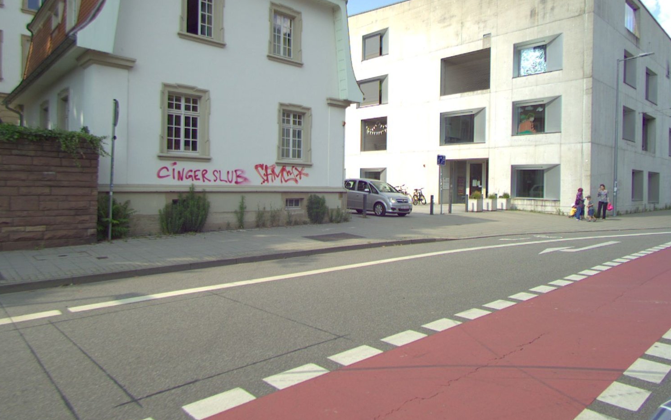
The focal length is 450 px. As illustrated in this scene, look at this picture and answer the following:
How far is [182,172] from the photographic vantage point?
1216 centimetres

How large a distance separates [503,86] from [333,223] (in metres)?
18.2

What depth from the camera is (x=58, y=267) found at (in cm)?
753

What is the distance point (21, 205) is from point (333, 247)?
6.75 m

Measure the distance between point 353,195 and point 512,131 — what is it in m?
12.0

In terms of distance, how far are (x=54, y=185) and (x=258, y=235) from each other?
4914 mm

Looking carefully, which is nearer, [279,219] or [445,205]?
[279,219]

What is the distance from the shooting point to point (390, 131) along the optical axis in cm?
3312

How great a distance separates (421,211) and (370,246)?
475 inches

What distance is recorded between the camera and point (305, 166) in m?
15.2

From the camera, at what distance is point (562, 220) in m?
20.9

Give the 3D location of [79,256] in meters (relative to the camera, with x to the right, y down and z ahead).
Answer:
(-5.00, 0.87, 8.57)

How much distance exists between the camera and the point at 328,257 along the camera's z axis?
979 cm

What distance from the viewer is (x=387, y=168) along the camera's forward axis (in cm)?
3344

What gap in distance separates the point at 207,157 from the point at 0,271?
20.4 ft

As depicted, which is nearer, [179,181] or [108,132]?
[108,132]

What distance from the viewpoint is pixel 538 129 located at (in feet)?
85.8

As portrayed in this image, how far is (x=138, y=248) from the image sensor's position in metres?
9.53

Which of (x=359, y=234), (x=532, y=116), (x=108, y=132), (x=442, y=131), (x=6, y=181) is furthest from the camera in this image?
(x=442, y=131)

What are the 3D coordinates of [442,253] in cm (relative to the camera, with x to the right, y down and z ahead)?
(244, 95, 1045)

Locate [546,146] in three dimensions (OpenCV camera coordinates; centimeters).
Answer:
(1165, -341, 2531)

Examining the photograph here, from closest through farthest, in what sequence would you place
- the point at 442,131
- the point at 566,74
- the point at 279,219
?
the point at 279,219, the point at 566,74, the point at 442,131

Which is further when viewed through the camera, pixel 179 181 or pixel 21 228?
pixel 179 181
